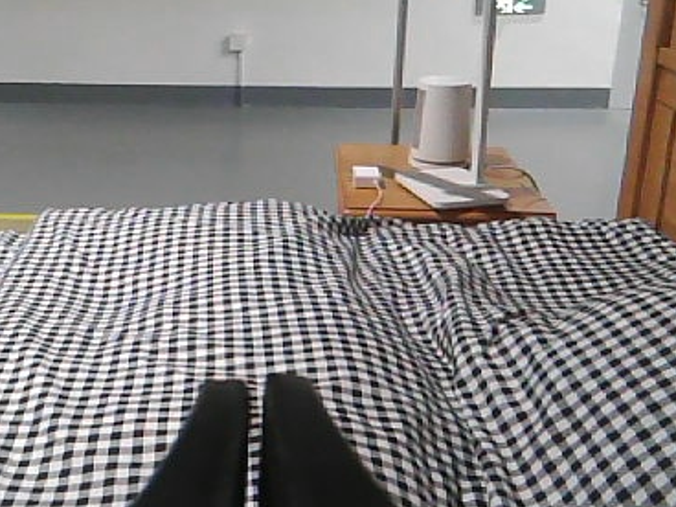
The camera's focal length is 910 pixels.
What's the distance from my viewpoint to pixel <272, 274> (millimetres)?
1156 millimetres
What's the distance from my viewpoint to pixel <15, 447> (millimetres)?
806 millimetres
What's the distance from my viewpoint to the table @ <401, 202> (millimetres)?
1706 millimetres
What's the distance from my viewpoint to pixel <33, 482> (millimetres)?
762 millimetres
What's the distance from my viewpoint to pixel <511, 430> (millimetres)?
908 millimetres
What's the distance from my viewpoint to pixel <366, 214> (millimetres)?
1663 millimetres
